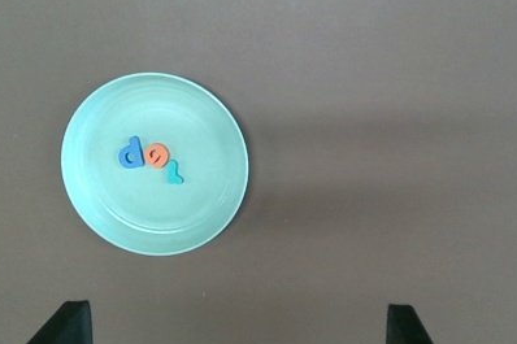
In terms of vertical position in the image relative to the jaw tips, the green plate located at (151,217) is further up.
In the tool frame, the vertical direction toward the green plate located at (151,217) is down.
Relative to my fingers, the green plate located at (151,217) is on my left.
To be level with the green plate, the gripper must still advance 38.8 cm.
